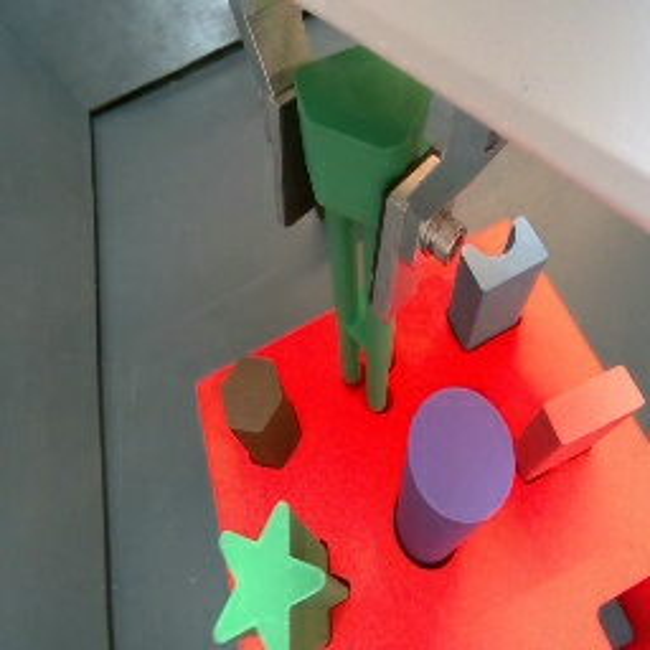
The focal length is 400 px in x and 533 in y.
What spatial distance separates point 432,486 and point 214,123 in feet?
1.30

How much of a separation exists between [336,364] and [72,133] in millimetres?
365

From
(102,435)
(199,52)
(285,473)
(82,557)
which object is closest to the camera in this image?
(285,473)

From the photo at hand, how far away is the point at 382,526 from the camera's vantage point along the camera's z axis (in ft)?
0.70

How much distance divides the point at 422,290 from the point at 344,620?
0.15 metres

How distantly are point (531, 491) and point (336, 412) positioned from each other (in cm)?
11.1

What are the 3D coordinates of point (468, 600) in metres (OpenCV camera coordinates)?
(0.075, 0.102, 0.196)

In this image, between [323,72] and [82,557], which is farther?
[82,557]

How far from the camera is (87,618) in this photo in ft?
0.82

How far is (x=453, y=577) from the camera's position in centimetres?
20.0

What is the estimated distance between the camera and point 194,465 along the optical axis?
293mm

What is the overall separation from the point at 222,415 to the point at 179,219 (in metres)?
0.19

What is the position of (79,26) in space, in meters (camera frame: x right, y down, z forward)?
(-0.263, -0.250, 0.436)

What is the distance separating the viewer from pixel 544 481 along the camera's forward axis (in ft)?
0.69

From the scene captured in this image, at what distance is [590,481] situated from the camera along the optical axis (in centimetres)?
20.7

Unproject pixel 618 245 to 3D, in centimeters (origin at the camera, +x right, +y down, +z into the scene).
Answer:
(23.7, -4.9, 31.0)

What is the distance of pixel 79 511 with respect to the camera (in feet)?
0.90

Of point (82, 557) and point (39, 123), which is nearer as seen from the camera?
point (82, 557)

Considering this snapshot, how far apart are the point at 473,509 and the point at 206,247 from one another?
1.000ft

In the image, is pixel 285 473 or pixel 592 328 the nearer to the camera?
pixel 285 473

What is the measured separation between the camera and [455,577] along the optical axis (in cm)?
20.0

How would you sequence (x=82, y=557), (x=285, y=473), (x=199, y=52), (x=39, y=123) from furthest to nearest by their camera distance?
(x=199, y=52), (x=39, y=123), (x=82, y=557), (x=285, y=473)

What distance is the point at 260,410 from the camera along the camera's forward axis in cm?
19.4
